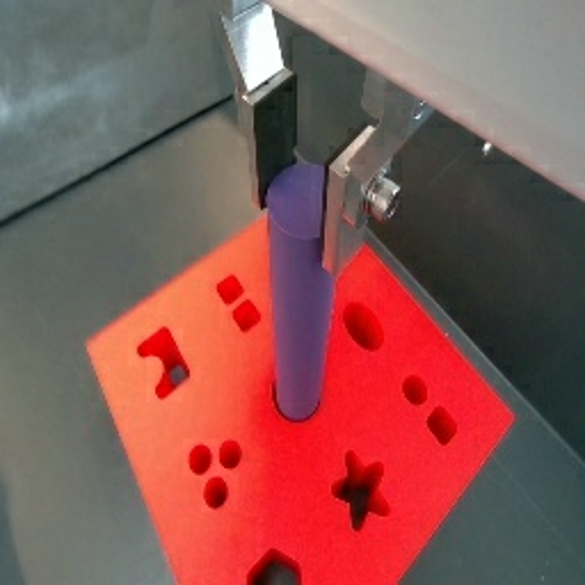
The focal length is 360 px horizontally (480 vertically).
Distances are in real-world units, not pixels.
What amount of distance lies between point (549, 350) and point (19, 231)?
20.29 inches

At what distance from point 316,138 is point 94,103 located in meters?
0.27

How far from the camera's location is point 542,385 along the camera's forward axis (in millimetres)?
295

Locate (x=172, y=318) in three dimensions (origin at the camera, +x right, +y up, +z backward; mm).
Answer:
(-90, -16, -282)

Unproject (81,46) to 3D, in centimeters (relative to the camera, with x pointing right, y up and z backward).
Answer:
(-23.7, 21.3, -40.9)

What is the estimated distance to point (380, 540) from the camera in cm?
21.6

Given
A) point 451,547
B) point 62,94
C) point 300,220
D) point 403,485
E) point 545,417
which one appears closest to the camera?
point 300,220

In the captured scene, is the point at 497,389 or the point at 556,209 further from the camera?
the point at 497,389

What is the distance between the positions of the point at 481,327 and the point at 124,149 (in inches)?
16.54

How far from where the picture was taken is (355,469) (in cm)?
24.5

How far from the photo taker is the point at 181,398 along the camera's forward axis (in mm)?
253

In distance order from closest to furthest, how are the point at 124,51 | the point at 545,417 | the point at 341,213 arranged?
the point at 341,213 < the point at 545,417 < the point at 124,51

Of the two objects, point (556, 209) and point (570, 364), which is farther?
point (570, 364)

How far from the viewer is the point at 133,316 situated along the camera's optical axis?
0.28 m

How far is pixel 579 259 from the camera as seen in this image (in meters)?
0.25

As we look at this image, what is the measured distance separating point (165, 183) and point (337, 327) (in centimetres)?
25.4

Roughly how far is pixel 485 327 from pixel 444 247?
65mm

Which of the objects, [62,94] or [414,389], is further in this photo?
[62,94]

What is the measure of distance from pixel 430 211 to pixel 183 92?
32.8cm

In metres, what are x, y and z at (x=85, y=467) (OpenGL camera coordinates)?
(-0.158, -0.103, -0.278)

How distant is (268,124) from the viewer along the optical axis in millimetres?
135

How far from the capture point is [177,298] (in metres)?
0.29

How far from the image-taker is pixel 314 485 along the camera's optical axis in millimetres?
229
